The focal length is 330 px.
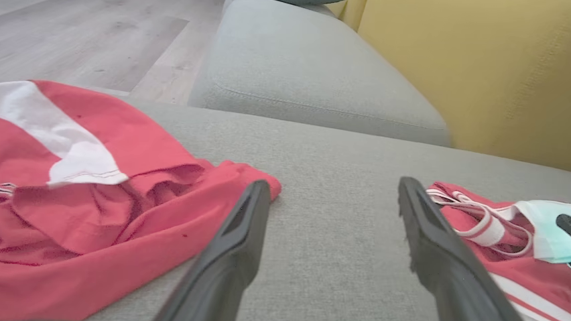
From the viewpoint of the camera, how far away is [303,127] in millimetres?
458

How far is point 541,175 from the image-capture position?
0.490 metres

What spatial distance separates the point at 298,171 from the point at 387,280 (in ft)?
0.463

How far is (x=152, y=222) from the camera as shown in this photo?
221 mm

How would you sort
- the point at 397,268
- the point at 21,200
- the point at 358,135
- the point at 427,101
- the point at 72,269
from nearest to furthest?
the point at 72,269 → the point at 21,200 → the point at 397,268 → the point at 358,135 → the point at 427,101

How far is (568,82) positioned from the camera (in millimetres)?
560

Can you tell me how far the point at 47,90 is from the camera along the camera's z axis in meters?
0.289

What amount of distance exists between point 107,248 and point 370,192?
0.228 m

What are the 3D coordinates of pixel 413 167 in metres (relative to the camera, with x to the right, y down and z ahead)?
(0.162, 0.008, 0.398)

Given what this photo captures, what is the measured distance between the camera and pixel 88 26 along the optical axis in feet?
5.682

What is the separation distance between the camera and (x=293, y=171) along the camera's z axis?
1.100 ft

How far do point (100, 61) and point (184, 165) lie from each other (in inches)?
54.05

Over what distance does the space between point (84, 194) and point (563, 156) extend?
879 millimetres

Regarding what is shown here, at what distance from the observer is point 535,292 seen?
0.688ft

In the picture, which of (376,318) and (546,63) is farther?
(546,63)

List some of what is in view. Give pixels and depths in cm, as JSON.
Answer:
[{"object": "striped garment", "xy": [37, 227], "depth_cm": 19.9}, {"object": "yellow backrest", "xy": [506, 53], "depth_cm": 62.1}, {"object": "jersey", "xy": [546, 279], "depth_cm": 22.0}]

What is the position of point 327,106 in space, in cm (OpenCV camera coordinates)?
(8.2, -10.6, 63.2)

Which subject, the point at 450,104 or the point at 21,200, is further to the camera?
the point at 450,104
